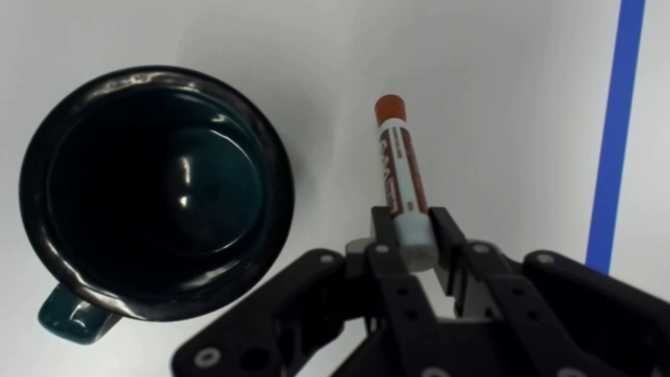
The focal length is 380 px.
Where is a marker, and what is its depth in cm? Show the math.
Pixel: (401, 167)
Edge pixels: (384, 187), (421, 179)
Size in the image = √((421 − 384)² + (187 − 179)²) = 38 px
True size ≈ 1.7 cm
Depth = focal length × true size ÷ size in the image = 380 × 1.7 ÷ 38 = 17.0 cm
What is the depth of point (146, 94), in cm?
16.0
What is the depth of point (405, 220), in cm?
15.7
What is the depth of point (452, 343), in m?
0.087
